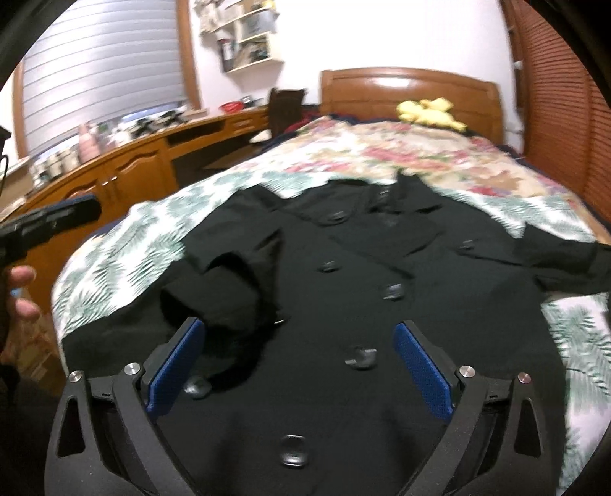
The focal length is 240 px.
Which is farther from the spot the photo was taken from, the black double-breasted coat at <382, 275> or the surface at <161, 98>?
The surface at <161, 98> is further away.
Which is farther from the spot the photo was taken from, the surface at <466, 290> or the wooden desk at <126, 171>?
The wooden desk at <126, 171> is further away.
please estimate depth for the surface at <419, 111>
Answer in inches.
47.7 inches from the camera.
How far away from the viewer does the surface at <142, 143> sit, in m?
About 0.927 meters.
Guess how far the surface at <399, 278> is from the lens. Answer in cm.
Its depth is about 25.8 centimeters.
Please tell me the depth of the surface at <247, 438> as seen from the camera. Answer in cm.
It's roughly 11.9 centimeters from the lens.
